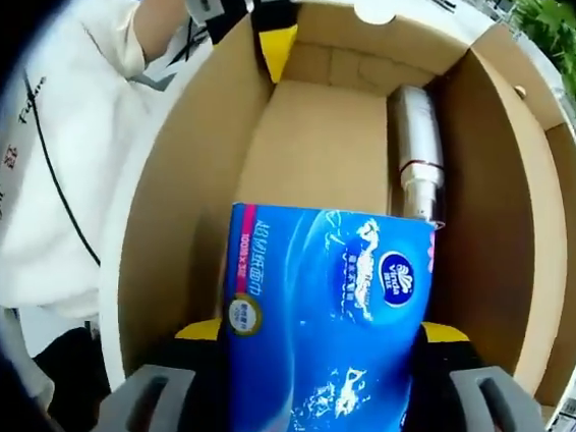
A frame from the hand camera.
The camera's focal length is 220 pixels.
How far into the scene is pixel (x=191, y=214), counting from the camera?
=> approx. 9.9 cm
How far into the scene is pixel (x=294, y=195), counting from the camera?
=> approx. 14.6 cm
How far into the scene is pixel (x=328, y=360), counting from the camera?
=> approx. 6.7 cm
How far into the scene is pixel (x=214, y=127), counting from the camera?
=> approx. 10.3 cm
